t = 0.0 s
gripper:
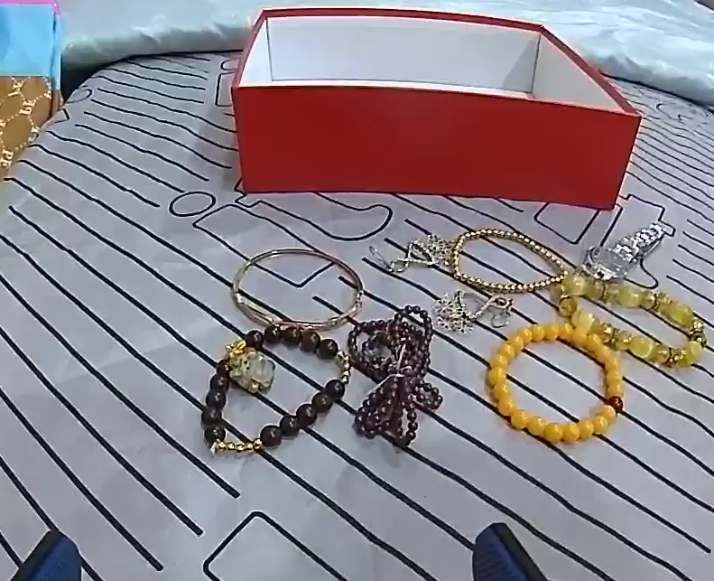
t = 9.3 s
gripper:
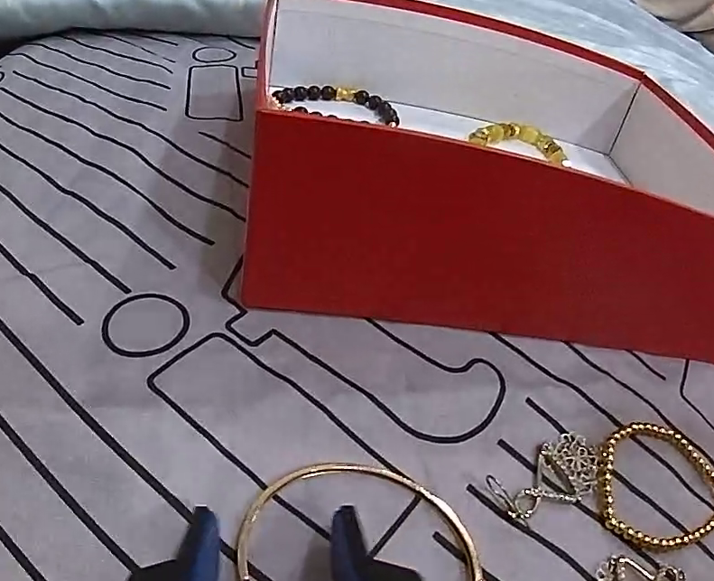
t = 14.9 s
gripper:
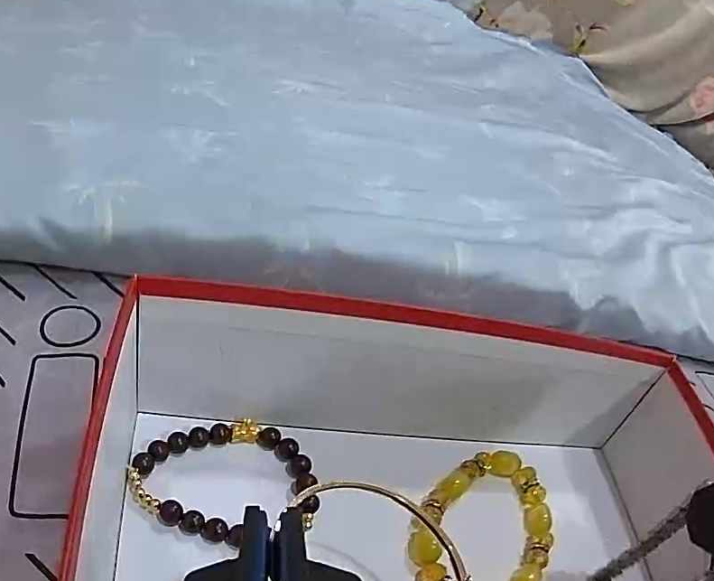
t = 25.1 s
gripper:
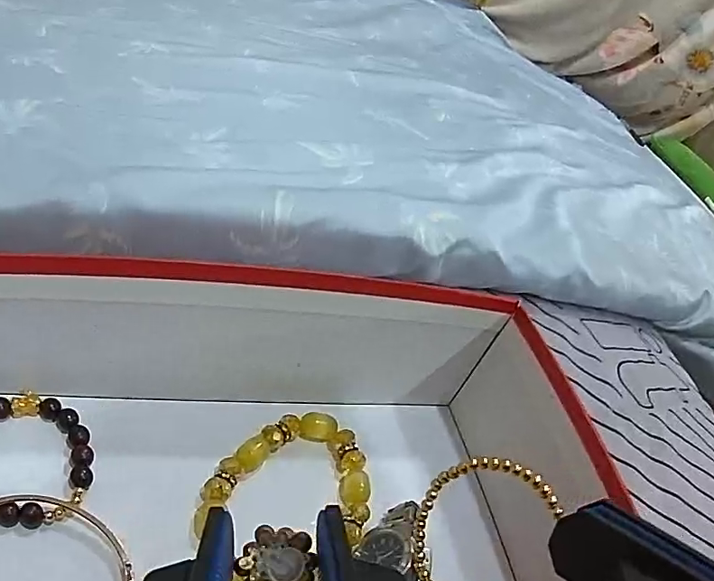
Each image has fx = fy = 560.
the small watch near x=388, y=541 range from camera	6.8 inches
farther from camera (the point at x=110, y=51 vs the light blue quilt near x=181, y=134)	the point at x=110, y=51
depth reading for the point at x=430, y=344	8.6 inches
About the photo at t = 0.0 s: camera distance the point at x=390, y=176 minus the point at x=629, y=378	3.1 inches
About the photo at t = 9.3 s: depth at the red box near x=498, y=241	6.2 inches
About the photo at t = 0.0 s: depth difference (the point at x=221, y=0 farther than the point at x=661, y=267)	9.4 inches
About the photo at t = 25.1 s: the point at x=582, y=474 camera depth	6.9 inches
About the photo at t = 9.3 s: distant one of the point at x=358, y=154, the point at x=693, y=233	the point at x=693, y=233
